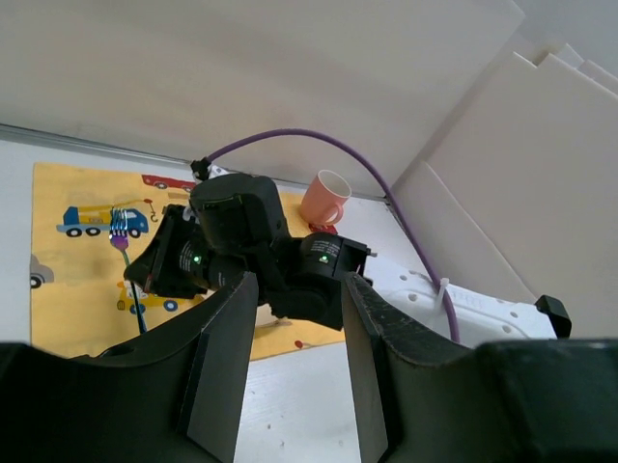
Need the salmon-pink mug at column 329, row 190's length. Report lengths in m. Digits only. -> 0.117
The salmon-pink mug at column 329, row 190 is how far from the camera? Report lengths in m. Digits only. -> 0.752
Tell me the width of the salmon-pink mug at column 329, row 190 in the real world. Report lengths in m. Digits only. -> 0.081
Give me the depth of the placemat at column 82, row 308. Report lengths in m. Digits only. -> 0.453
